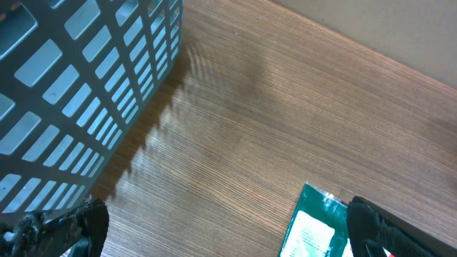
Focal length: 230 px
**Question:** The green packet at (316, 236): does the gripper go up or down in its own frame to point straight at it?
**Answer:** Down.

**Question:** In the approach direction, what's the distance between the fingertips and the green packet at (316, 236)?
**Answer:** 13.8 centimetres.

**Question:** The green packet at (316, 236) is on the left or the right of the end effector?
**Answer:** Right.

